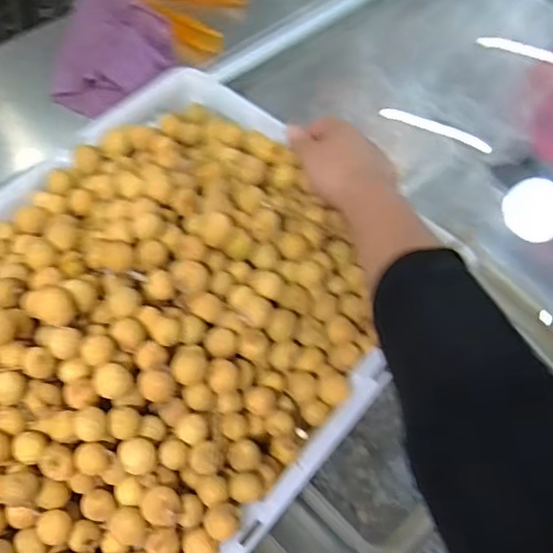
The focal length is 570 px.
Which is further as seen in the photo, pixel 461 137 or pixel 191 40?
pixel 461 137

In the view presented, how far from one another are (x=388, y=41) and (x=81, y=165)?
831 mm

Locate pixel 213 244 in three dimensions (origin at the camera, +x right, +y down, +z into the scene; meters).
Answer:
(-0.050, -0.019, 0.433)

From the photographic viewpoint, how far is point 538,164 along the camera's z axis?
1064 mm

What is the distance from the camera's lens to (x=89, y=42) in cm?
76.8

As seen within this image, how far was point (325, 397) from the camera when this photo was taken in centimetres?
43.1

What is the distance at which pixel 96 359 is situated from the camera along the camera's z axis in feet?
1.197

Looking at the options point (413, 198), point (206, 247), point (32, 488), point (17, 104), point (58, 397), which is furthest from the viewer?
point (413, 198)

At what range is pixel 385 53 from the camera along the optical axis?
114.7 cm

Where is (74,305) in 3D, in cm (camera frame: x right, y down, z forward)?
(-13.9, 2.3, 37.9)

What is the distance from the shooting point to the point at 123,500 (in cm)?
33.6

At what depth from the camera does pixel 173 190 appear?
46.0 centimetres

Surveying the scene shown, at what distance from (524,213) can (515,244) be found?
44.7 centimetres

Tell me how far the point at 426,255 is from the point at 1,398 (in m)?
0.289

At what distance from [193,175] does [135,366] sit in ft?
0.572

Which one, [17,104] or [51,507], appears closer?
[51,507]

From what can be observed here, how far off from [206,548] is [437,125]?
2.898 feet

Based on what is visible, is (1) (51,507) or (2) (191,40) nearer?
(1) (51,507)

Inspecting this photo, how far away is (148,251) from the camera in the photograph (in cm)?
42.4

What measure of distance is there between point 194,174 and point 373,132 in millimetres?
568

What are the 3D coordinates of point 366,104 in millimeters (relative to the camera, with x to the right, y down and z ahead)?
(140, -270, 1032)

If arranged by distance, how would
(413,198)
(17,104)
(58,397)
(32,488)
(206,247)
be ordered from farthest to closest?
(413,198), (17,104), (206,247), (58,397), (32,488)

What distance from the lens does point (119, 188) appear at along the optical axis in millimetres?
471
